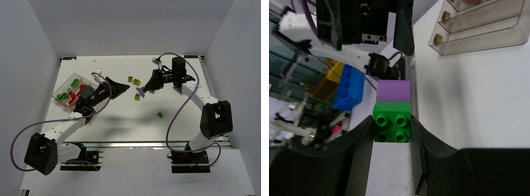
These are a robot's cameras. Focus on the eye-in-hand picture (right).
**Question:** How far from the camera would you say the purple brick @ (393, 91) is?
**Answer:** approximately 6.0 inches

**Question:** Range to the green brick @ (391, 128)?
**Answer:** approximately 5.3 inches

**Question:** Which sits closer to the camera, pixel (395, 182) or pixel (522, 74), in this frame?
**Answer:** pixel (522, 74)

**Question:** Checking: how far is pixel (328, 79) from my camera right now?
**Answer:** approximately 160.1 inches

**Question:** What's the spatial distance between the green brick @ (391, 128) and the purple brick @ (393, 91)?
**Answer:** approximately 1.5 inches

**Question:** camera to pixel (402, 147) distance pls
**Answer:** approximately 19.5 inches

**Question:** Quick sanity check: pixel (325, 102) more than 54 inches out from the camera?
**Answer:** yes

